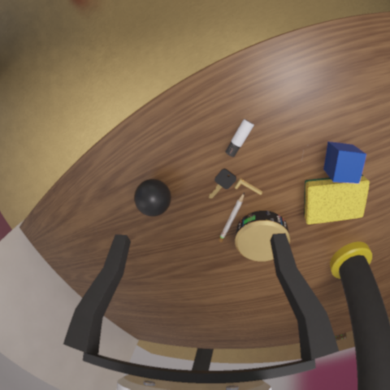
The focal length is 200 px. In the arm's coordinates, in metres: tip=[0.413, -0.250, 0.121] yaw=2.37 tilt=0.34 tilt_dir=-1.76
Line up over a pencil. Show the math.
Pencil: at (231, 217)
Going straight down, the gripper lands at: (227, 156)
Error right in the picture ≈ 0.010 m
Error up in the picture ≈ -0.096 m
Picture right, in the arm's axes = (cos(yaw), sin(yaw)) = (cos(2.37), sin(2.37)) = (-0.717, 0.697)
Picture up, in the arm's axes = (-sin(yaw), cos(yaw)) = (-0.697, -0.717)
Move = error right * picture right + error up * picture up = 0.010 * (-0.717, 0.697) + (-0.096) * (-0.697, -0.717) = (0.060, 0.076) m
Target = tip + move = (0.413, -0.250) + (0.060, 0.076) = (0.473, -0.174) m
Length of the move = sqrt(0.060^2 + 0.076^2) = 0.097 m
Lined up already (within 0.02 m)? 0.097 >= 0.02, so no
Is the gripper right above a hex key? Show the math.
Hex key: at (248, 185)
Going straight down, the gripper lands at: (227, 156)
Error right in the picture ≈ 0.031 m
Error up in the picture ≈ -0.038 m
Picture right, in the arm's axes = (cos(yaw), sin(yaw)) = (cos(2.37), sin(2.37)) = (-0.717, 0.697)
Picture up, in the arm's axes = (-sin(yaw), cos(yaw)) = (-0.697, -0.717)
Move = error right * picture right + error up * picture up = 0.031 * (-0.717, 0.697) + (-0.038) * (-0.697, -0.717) = (0.004, 0.049) m
Target = tip + move = (0.413, -0.250) + (0.004, 0.049) = (0.417, -0.201) m
Length of the move = sqrt(0.004^2 + 0.049^2) = 0.049 m
Lined up (within 0.02 m)? 0.049 >= 0.02, so no
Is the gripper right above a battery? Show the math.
Battery: at (239, 137)
Going straight down, the gripper lands at: (227, 156)
Error right in the picture ≈ 0.017 m
Error up in the picture ≈ 0.032 m
Picture right, in the arm's axes = (cos(yaw), sin(yaw)) = (cos(2.37), sin(2.37)) = (-0.717, 0.697)
Picture up, in the arm's axes = (-sin(yaw), cos(yaw)) = (-0.697, -0.717)
Move = error right * picture right + error up * picture up = 0.017 * (-0.717, 0.697) + 0.032 * (-0.697, -0.717) = (-0.034, -0.011) m
Target = tip + move = (0.413, -0.250) + (-0.034, -0.011) = (0.379, -0.261) m
Length of the move = sqrt((-0.034)^2 + (-0.011)^2) = 0.036 m
Lined up (within 0.02 m)? 0.036 >= 0.02, so no
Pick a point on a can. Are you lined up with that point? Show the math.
Can: at (259, 234)
Going straight down, the gripper lands at: (227, 156)
Error right in the picture ≈ 0.054 m
Error up in the picture ≈ -0.100 m
Picture right, in the arm's axes = (cos(yaw), sin(yaw)) = (cos(2.37), sin(2.37)) = (-0.717, 0.697)
Picture up, in the arm's axes = (-sin(yaw), cos(yaw)) = (-0.697, -0.717)
Move = error right * picture right + error up * picture up = 0.054 * (-0.717, 0.697) + (-0.100) * (-0.697, -0.717) = (0.031, 0.109) m
Target = tip + move = (0.413, -0.250) + (0.031, 0.109) = (0.444, -0.141) m
Length of the move = sqrt(0.031^2 + 0.109^2) = 0.113 m
Lined up (within 0.02 m)? 0.113 >= 0.02, so no
